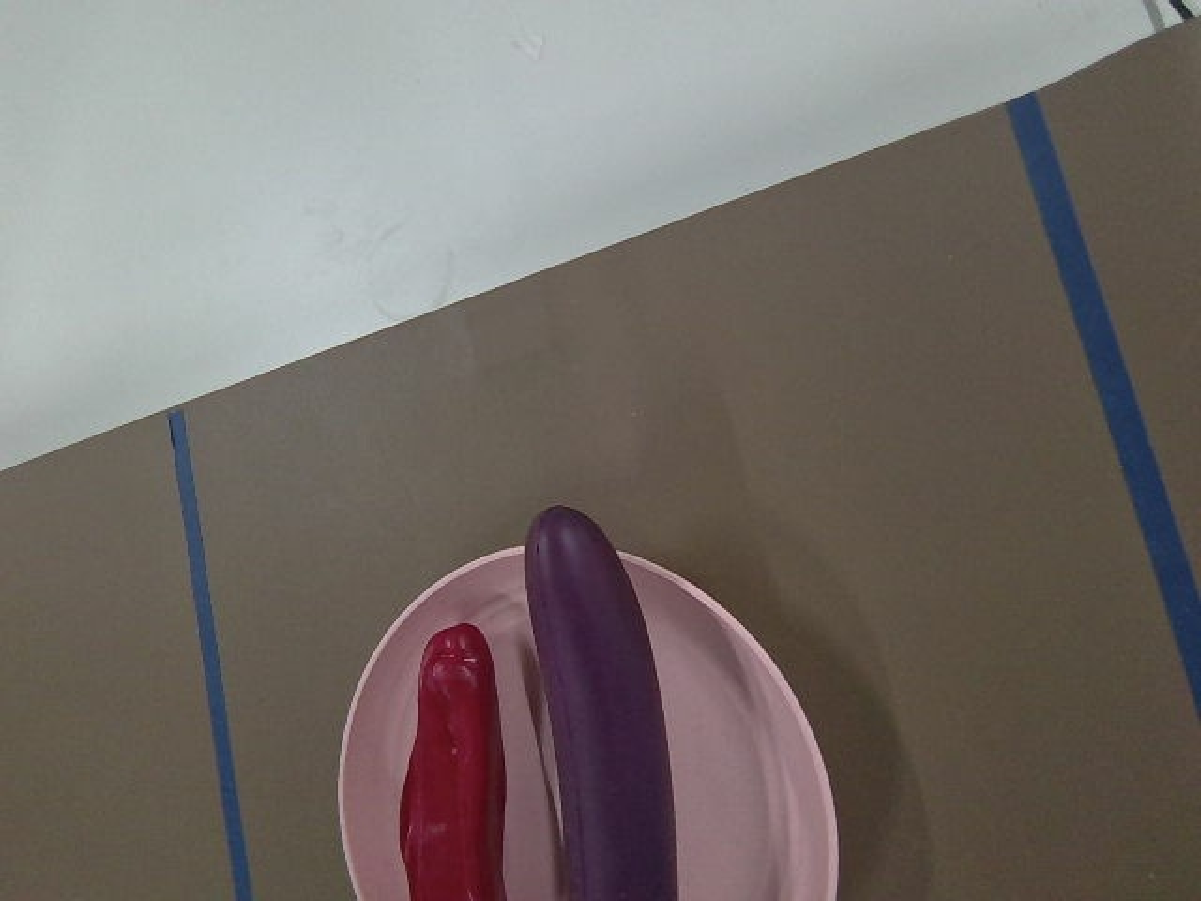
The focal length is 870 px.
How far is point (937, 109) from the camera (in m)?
0.40
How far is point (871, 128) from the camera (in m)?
0.41
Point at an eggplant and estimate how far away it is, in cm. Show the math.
Location: (586, 614)
Edge pixels: (550, 713), (659, 697)
Size in pixels = sqrt((659 - 550)^2 + (713 - 697)^2) = 110 px
Real size: about 3.8 cm
Distance from the camera = focal length * real size / size in pixels = 870 * 3.8 / 110 = 30.1 cm
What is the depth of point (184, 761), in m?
0.43
